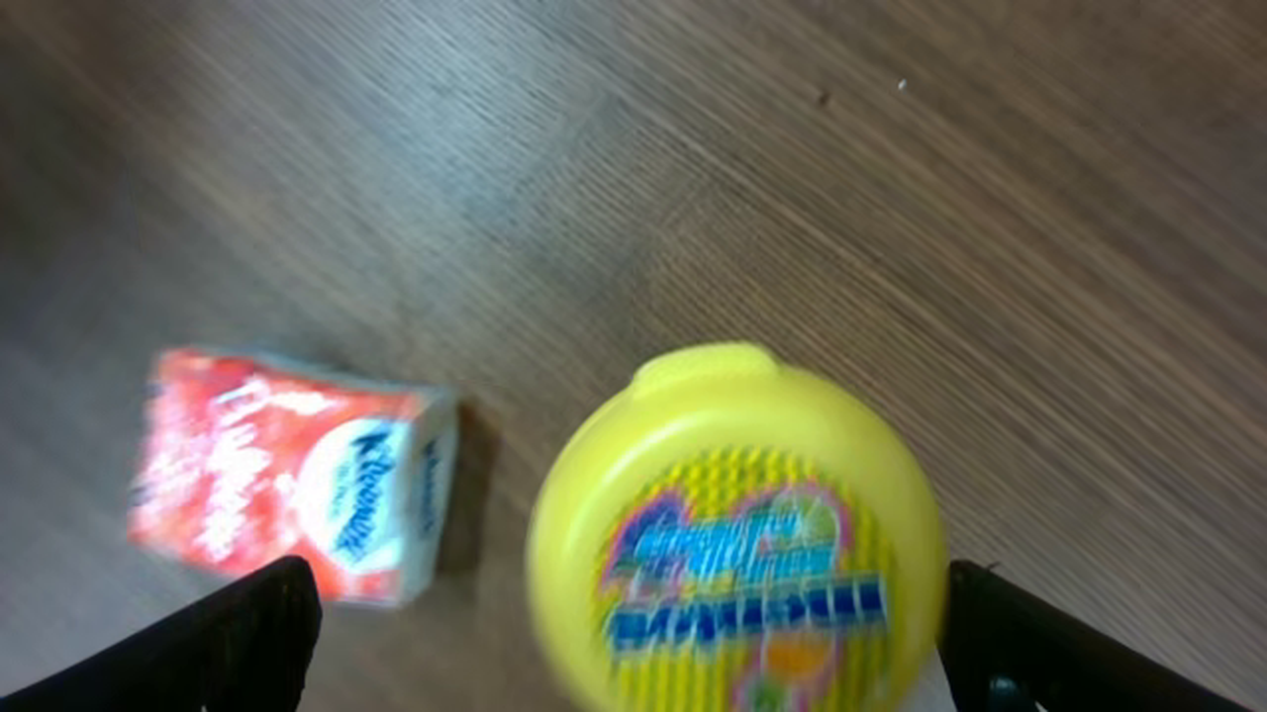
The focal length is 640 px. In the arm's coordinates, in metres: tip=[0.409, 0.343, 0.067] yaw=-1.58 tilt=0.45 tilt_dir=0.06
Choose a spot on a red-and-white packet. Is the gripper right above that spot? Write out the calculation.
Red-and-white packet: at (297, 465)
Where the gripper would land: (626, 589)
Gap right in the picture ~ -0.076 m
Gap up in the picture ~ 0.010 m
Picture right, in the arm's axes = (cos(yaw), sin(yaw)) = (cos(-1.58), sin(-1.58)) = (-0.009, -1.000)
Picture up, in the arm's axes = (-sin(yaw), cos(yaw)) = (1.000, -0.009)
Move = gap right * picture right + gap up * picture up = -0.076 * (-0.009, -1.000) + 0.010 * (1.000, -0.009) = (0.011, 0.076) m
Target = tip + move = (0.409, 0.343) + (0.011, 0.076) = (0.420, 0.419) m
Length of the move = sqrt(0.011**2 + 0.076**2) = 0.077 m
Lined up (within 0.02 m)? 0.077 >= 0.02, so no
